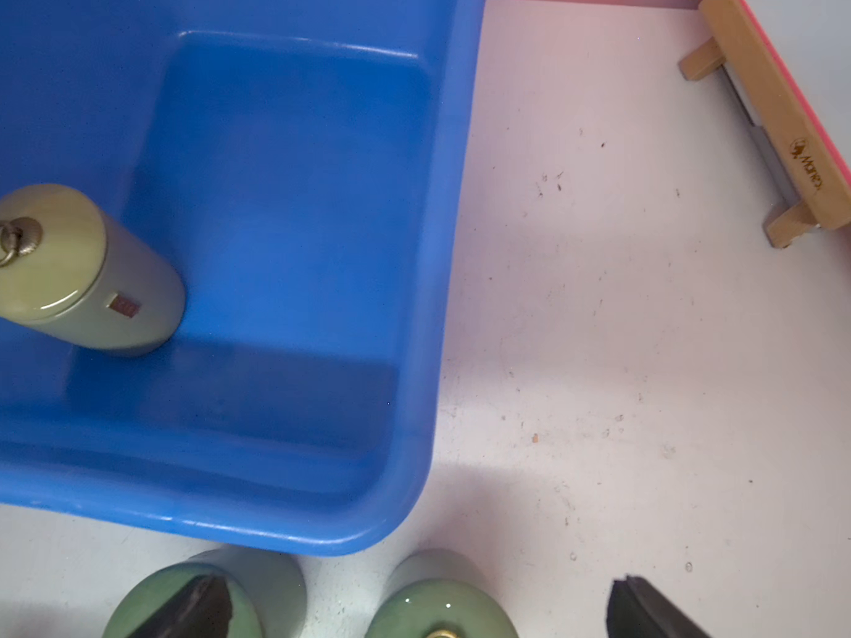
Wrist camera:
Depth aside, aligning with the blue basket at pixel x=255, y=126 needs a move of 0.152 metres left and 0.101 metres up.
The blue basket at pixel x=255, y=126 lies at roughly 0.359 metres from the camera.
